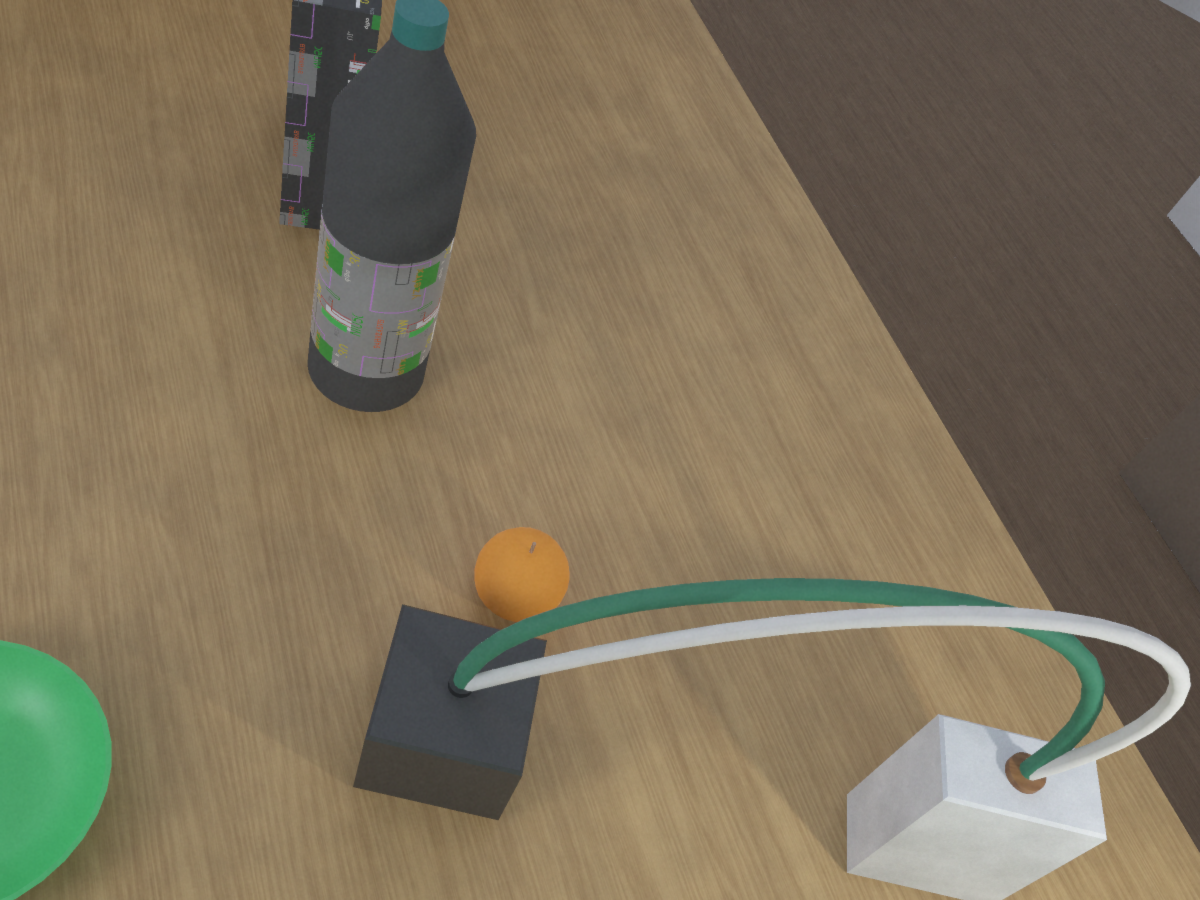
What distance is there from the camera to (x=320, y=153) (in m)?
0.910

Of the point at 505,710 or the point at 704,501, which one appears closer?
the point at 505,710

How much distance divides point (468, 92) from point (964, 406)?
1.465 m

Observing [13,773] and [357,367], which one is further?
[357,367]

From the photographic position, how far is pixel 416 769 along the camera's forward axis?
0.675 metres

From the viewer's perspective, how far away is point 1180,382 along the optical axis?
2521 mm

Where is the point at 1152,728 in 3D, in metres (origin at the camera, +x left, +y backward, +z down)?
(-0.275, -0.591, 0.139)

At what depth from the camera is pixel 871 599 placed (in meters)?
0.588

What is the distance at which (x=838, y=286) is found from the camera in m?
1.098

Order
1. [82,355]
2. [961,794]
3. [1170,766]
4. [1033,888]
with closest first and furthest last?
[961,794] < [1033,888] < [82,355] < [1170,766]

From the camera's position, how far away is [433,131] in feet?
2.272

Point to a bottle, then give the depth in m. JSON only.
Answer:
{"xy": [389, 215], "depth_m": 0.724}

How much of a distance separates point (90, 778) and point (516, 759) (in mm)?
235

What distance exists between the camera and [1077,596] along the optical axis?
2.088 m

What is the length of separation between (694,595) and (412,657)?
181 mm

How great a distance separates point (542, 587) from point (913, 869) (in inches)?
11.42

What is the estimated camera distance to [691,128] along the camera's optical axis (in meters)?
1.185

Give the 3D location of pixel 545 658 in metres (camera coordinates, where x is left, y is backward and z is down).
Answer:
(0.030, -0.649, 0.114)
